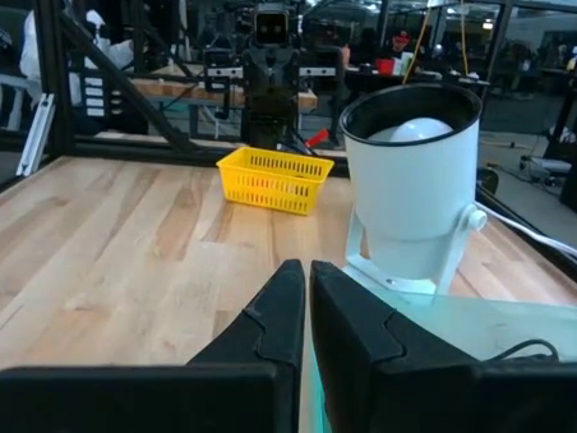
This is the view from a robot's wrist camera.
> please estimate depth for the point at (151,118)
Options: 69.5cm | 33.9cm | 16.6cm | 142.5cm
69.5cm
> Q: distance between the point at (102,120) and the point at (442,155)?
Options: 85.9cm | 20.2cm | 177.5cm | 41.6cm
177.5cm
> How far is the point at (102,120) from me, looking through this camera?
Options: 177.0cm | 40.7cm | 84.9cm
177.0cm
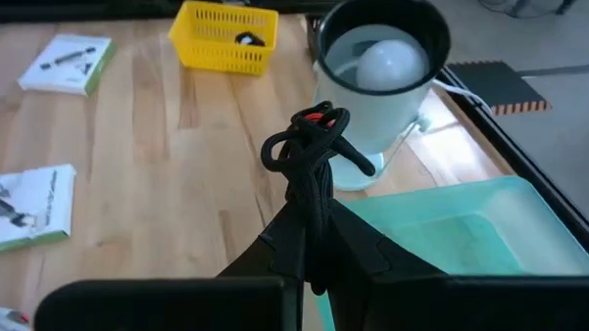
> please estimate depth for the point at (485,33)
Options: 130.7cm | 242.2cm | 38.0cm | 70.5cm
242.2cm
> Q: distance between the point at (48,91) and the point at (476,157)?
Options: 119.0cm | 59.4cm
59.4cm
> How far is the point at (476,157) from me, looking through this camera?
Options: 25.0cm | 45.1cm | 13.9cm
45.1cm
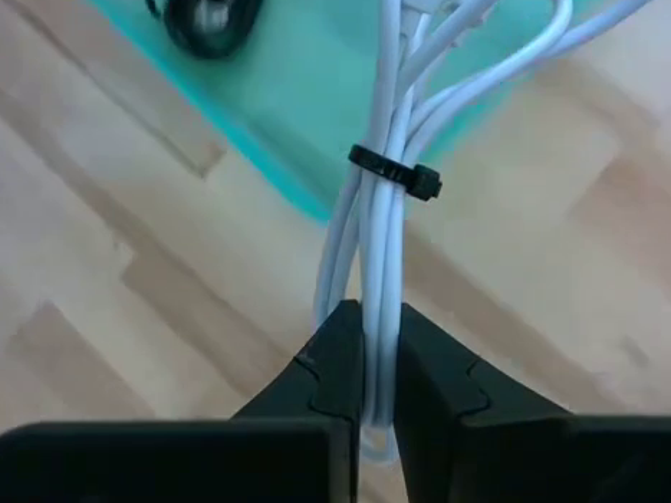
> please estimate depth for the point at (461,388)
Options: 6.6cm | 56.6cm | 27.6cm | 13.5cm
6.6cm
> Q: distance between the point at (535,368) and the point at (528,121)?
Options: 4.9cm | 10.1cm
10.1cm
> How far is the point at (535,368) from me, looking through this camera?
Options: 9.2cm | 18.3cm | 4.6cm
18.3cm
